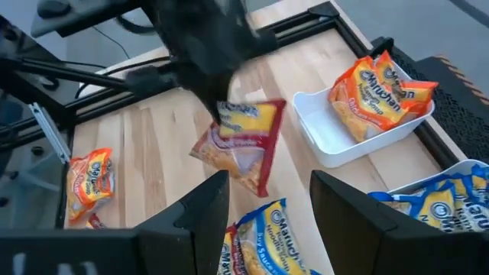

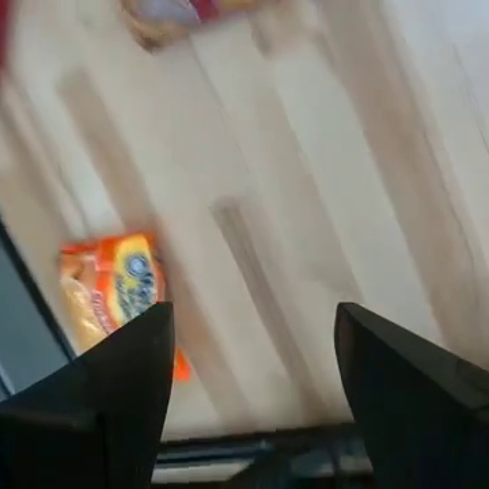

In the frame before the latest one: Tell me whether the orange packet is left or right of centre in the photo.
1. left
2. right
2
